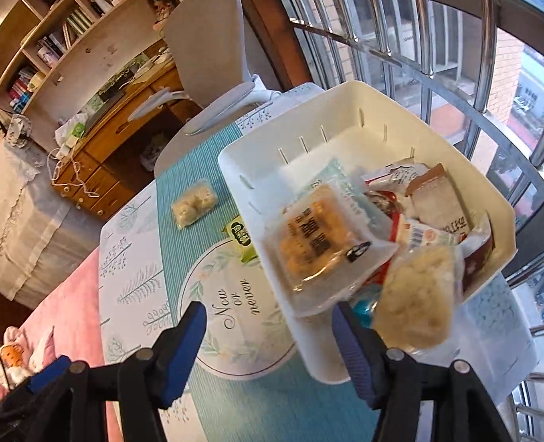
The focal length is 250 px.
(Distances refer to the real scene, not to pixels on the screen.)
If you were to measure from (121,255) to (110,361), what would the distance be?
0.233 metres

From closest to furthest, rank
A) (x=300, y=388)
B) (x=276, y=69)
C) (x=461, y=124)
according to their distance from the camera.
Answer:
(x=300, y=388) < (x=276, y=69) < (x=461, y=124)

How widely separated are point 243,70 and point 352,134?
0.467 m

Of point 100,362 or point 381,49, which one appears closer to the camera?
point 381,49

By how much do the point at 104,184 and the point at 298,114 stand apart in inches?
51.84

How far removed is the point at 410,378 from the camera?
0.058m

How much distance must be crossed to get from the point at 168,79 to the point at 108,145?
0.469 m

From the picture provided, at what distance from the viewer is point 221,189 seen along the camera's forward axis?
0.432 metres

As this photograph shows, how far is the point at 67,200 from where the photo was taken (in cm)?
116.0

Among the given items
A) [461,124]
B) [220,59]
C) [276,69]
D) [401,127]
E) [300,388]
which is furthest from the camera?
[461,124]

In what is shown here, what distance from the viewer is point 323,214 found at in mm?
223

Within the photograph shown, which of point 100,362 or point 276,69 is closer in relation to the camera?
point 100,362

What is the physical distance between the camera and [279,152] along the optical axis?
1.234 ft

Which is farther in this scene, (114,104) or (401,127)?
(114,104)

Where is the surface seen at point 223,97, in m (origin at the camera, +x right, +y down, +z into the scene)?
(-0.126, -0.327, 0.577)

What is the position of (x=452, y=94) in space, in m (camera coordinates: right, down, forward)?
(0.283, -0.208, 0.271)

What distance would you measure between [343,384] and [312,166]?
0.308m

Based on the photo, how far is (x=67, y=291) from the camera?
2.440 ft

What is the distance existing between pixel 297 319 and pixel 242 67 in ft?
2.329

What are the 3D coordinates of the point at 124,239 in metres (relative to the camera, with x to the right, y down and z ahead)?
(-0.338, 0.036, 0.491)

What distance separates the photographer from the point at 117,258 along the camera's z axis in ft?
1.542

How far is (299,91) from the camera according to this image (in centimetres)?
49.5

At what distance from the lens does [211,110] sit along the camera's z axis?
1.825 ft
